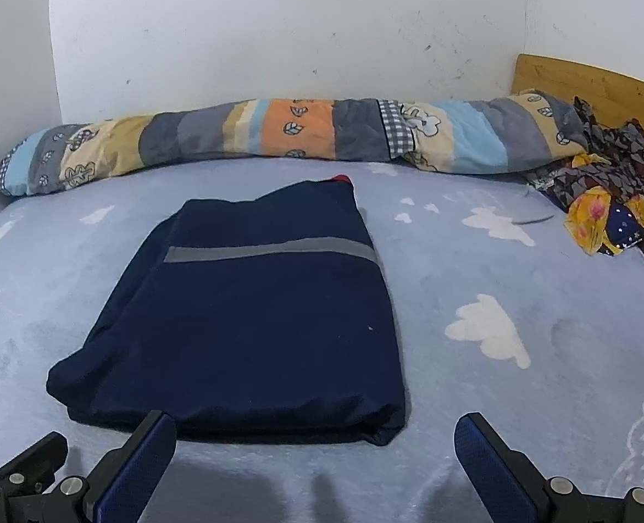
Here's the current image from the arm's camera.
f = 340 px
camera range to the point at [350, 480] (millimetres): 185
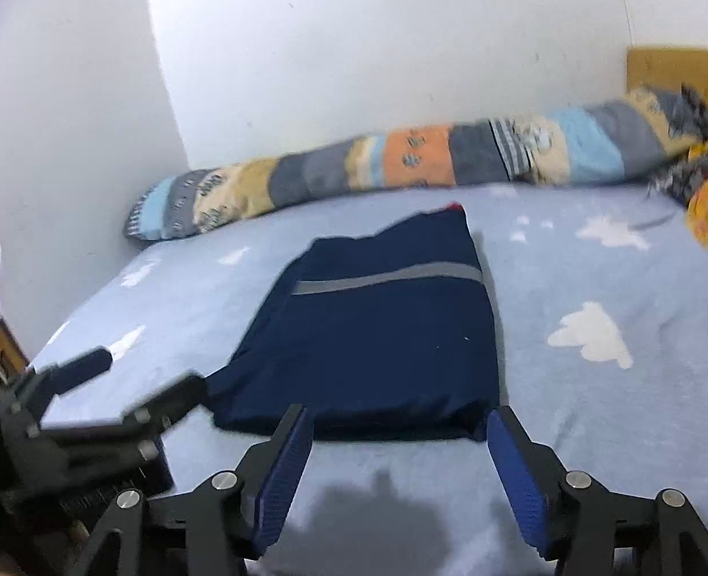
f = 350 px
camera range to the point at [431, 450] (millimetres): 241
